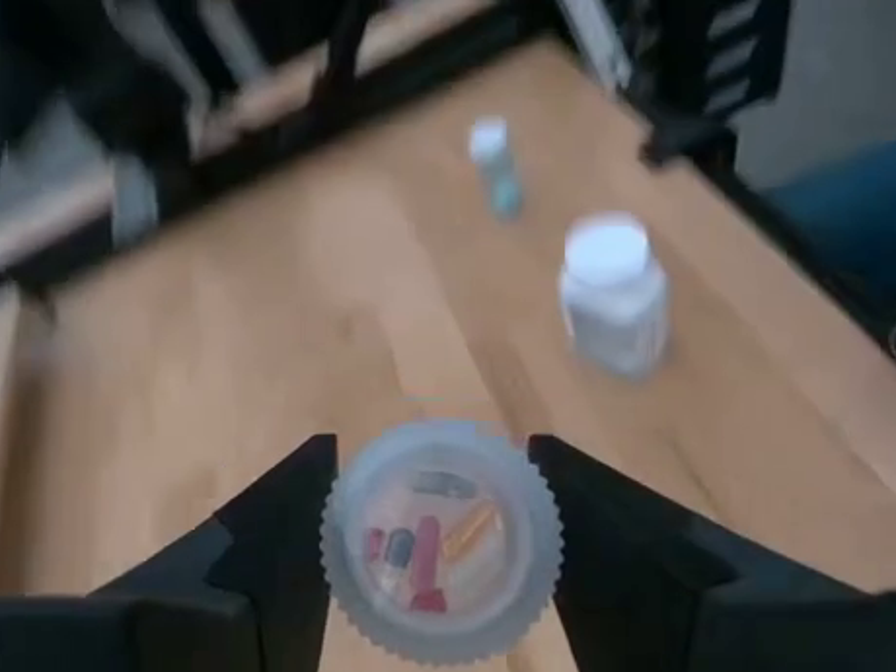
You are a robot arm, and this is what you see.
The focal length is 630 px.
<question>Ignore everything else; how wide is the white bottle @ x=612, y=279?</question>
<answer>about 0.049 m</answer>
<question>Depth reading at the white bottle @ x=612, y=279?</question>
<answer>about 0.294 m</answer>
